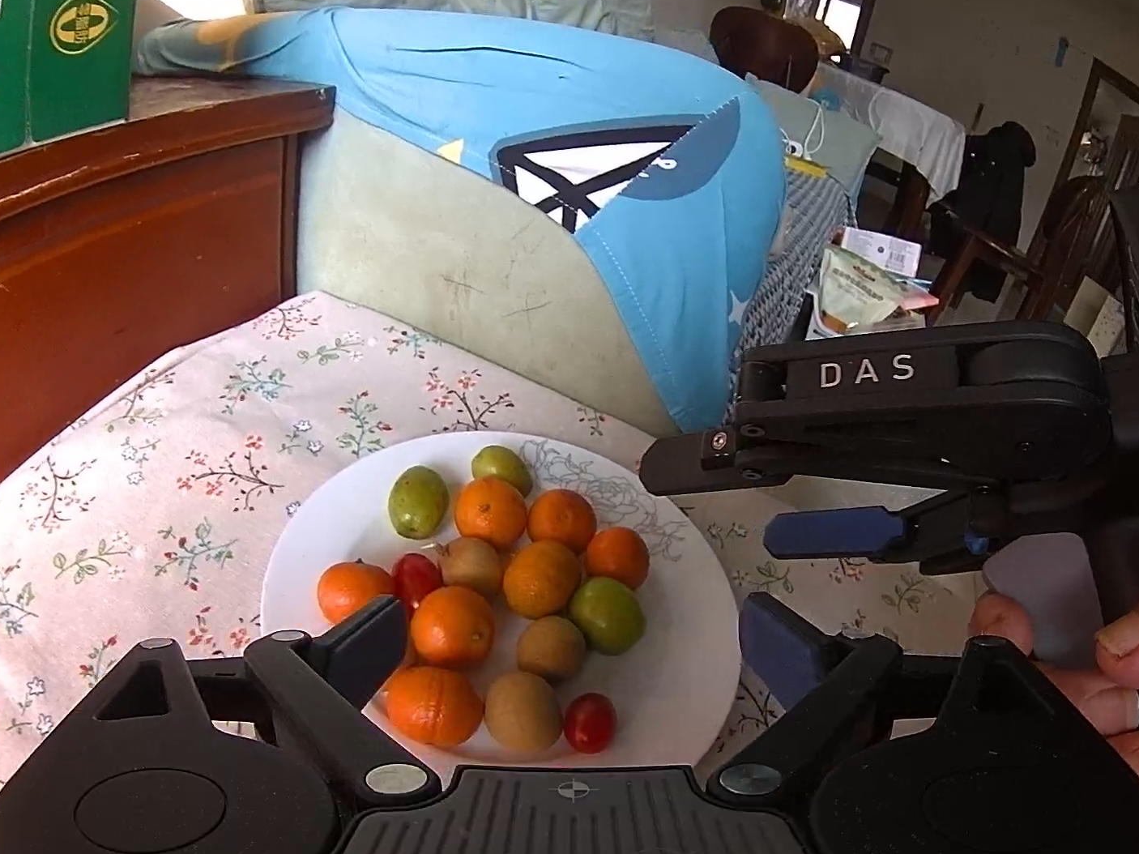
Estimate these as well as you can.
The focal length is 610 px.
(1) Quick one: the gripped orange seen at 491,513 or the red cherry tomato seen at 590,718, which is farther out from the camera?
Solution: gripped orange
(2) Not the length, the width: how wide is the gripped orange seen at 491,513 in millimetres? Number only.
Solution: 32
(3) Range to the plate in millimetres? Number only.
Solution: 232
